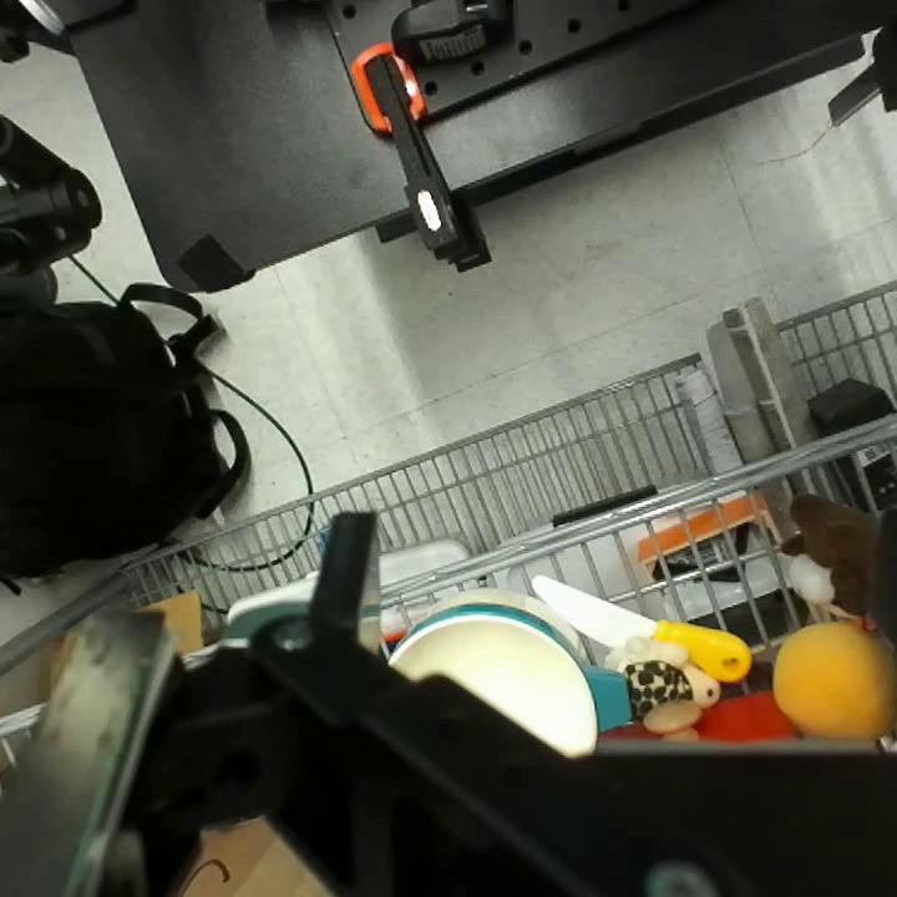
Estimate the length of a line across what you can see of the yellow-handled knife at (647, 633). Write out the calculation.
Real size ≈ 12.1 cm
Opposite edges: (544, 601), (750, 665)
Size in pixels = sqrt((750 - 544)^2 + (665 - 601)^2) = 216 px
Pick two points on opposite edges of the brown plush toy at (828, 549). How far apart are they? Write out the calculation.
Real size ≈ 5.8 cm
Opposite edges: (818, 609), (836, 503)
Size in pixels = sqrt((836 - 818)^2 + (609 - 503)^2) = 108 px
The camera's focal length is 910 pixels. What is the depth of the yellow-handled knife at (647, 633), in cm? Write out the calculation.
Distance = focal length * real size / size in pixels = 910 * 12.1 / 216 = 51.0 cm
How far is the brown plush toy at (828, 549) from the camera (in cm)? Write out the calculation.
Distance = focal length * real size / size in pixels = 910 * 5.8 / 108 = 48.9 cm
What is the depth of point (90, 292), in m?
1.32
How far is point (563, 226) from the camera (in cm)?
120.2
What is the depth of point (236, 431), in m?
1.31
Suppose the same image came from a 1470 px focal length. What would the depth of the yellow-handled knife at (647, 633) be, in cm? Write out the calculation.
Distance = focal length * real size / size in pixels = 1470 * 12.1 / 216 = 82.3 cm
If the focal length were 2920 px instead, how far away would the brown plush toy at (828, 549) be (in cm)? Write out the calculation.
Distance = focal length * real size / size in pixels = 2920 * 5.8 / 108 = 156.8 cm
